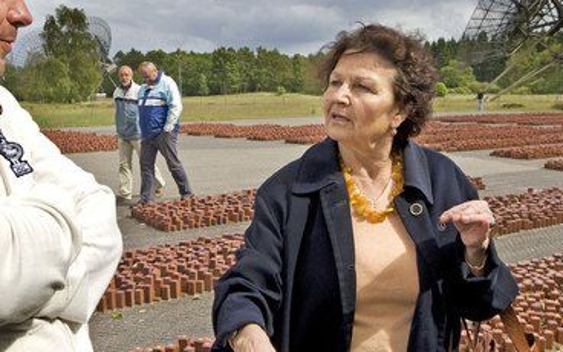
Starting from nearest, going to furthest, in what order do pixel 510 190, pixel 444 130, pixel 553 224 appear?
pixel 553 224, pixel 510 190, pixel 444 130

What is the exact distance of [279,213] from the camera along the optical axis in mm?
2603

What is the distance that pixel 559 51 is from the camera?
153 ft

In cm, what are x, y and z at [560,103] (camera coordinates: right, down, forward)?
(2100, -547, 5399)

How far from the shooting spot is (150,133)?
11833mm

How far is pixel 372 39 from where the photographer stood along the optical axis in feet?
9.33

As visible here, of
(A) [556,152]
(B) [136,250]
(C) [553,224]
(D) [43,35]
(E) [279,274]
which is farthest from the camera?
(D) [43,35]

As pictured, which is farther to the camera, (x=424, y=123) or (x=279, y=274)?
(x=424, y=123)

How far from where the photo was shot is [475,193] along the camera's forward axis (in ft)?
9.00

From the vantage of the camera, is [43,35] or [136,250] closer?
[136,250]

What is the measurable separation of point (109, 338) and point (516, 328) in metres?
4.79

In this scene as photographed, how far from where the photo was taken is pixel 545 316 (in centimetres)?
659

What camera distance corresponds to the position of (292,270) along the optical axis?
2.54 metres

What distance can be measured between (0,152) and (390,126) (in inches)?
61.9

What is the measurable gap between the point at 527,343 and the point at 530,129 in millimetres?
29471

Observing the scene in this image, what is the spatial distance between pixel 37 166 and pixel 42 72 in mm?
45742

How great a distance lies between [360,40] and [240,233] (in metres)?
8.07

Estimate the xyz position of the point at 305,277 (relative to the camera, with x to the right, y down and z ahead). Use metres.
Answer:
(0.09, 0.37, 2.57)

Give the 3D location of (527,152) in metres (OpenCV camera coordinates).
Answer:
(7.32, -0.71, 21.36)

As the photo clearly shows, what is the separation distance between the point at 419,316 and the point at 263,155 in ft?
63.9

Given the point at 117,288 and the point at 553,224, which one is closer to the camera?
the point at 117,288

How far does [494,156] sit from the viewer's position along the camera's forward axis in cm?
2166

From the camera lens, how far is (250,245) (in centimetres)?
253
